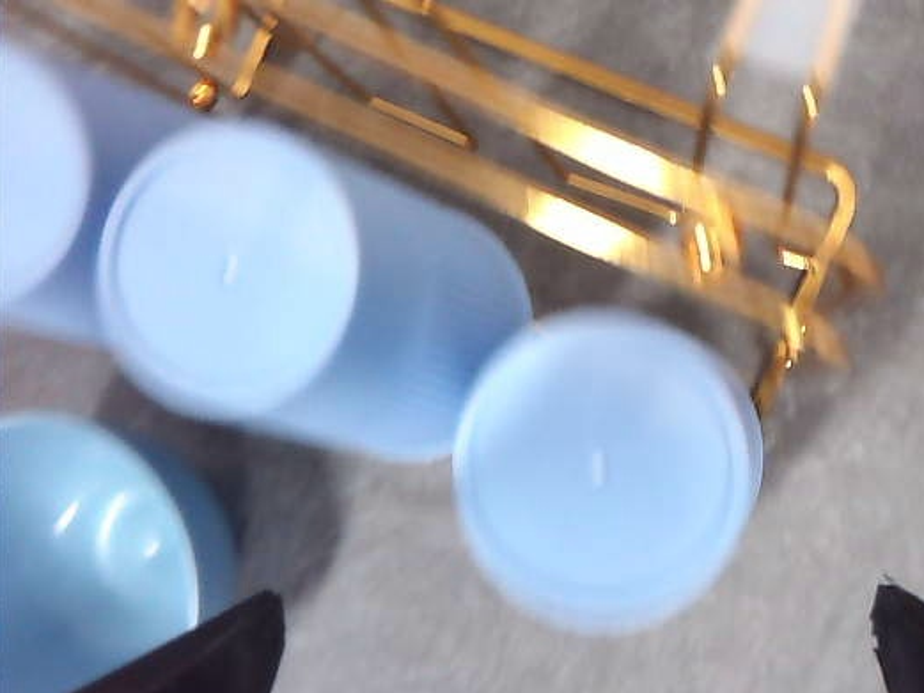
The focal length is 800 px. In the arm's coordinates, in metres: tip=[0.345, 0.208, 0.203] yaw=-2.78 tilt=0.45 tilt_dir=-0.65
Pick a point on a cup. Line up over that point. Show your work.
Cup: pixel (609, 443)
Spot straight below the gripper: (618, 582)
Error right in the image: about -0.002 m
Error up in the image: about 0.025 m
Image right, in the arm's axes = (cos(yaw), sin(yaw)) = (cos(-2.78), sin(-2.78)) = (-0.935, -0.354)
Image up, in the arm's axes = (-sin(yaw), cos(yaw)) = (0.354, -0.935)
Move = error right * image right + error up * image up = -0.002 * (-0.935, -0.354) + 0.025 * (0.354, -0.935) = (0.011, -0.023) m
New position = tip + move = (0.345, 0.208) + (0.011, -0.023) = (0.356, 0.185) m
Length of the move = sqrt(0.011^2 + (-0.023)^2) = 0.025 m
Lined up before the move (within 0.02 m)? 0.025 >= 0.02, so no
